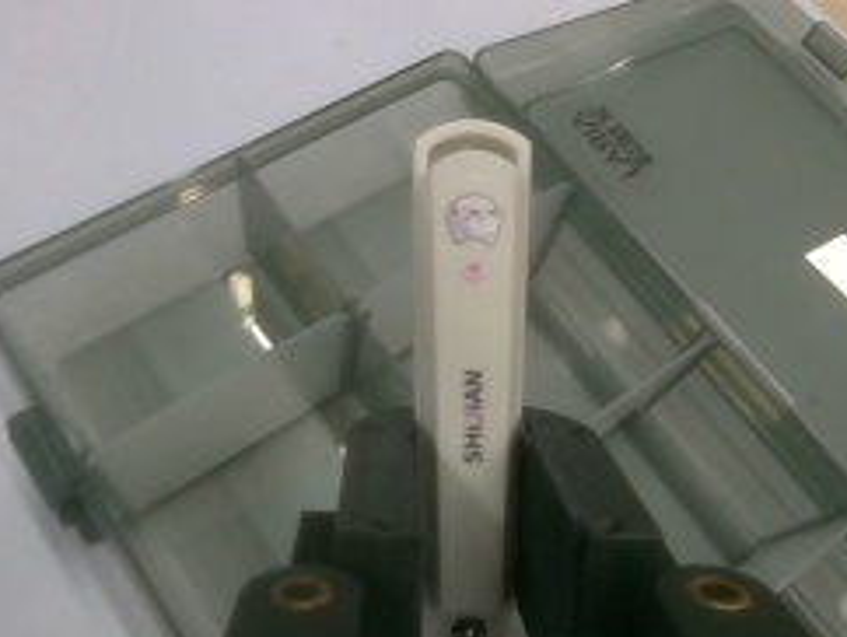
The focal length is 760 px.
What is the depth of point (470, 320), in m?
0.082
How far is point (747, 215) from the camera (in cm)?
23.1
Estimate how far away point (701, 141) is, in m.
0.238
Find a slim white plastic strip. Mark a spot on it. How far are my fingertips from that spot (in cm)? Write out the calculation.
Where the fingertips would meet: pixel (454, 464), depth ≈ 11.2 cm
Slim white plastic strip: pixel (470, 148), depth ≈ 8.2 cm
Forward = object depth − fingertip depth = 8.2 − 11.2 = -3.0 cm
Right of the fingertips ≈ -0.1 cm
Down from the fingertips ≈ -3.6 cm
Distance = √(forward² + right² + down²) = √((-3.0)² + (-0.1)² + (-3.6)²) = 4.7 cm
